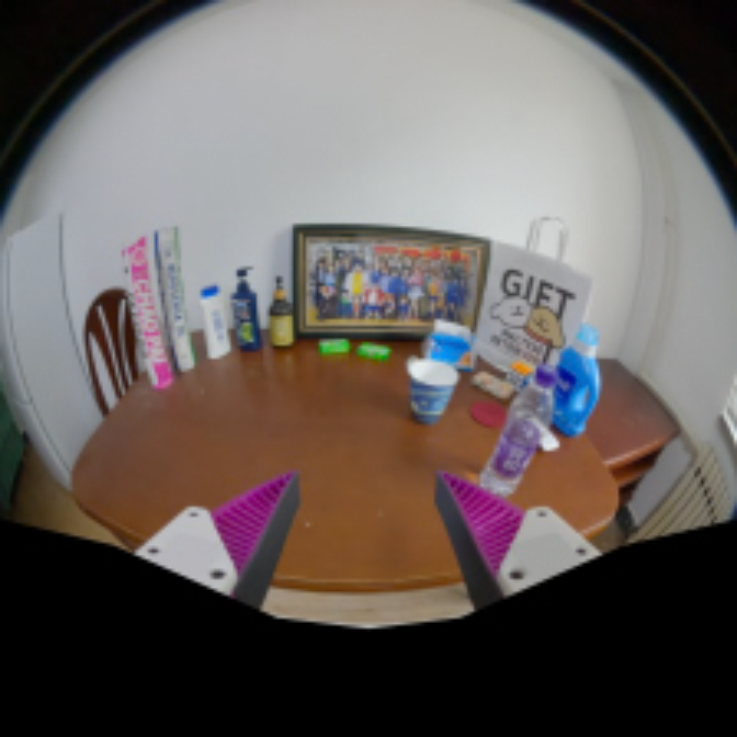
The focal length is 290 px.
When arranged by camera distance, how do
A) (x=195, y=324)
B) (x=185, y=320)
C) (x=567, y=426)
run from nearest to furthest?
(x=567, y=426)
(x=185, y=320)
(x=195, y=324)

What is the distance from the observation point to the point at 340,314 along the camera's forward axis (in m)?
0.847

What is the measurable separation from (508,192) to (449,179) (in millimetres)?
220

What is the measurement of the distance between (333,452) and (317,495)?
0.095 m

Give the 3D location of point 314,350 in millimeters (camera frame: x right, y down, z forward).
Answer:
(-159, -47, 804)

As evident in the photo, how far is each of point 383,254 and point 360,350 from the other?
289mm

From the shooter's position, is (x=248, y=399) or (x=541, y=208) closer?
(x=248, y=399)

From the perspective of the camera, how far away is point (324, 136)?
638 mm

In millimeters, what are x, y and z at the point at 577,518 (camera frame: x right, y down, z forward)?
(367, 268, 348)

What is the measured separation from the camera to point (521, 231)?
0.821 meters

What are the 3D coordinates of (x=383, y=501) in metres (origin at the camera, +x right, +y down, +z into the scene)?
(0.020, 0.206, 0.406)

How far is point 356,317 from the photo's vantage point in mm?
854

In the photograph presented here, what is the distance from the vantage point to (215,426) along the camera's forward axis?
0.512 m

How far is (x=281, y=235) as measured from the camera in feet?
2.563

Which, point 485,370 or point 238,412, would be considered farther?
point 485,370

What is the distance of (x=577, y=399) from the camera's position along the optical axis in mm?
515

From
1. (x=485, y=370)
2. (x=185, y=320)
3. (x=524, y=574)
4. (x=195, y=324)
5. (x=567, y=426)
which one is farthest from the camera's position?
(x=195, y=324)

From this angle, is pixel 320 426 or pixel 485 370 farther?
pixel 485 370

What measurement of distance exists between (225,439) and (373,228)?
0.650 meters

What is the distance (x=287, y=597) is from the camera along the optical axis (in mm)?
939

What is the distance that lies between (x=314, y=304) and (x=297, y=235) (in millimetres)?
212

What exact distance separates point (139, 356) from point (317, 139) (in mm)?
944

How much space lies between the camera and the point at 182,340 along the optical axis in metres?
0.628
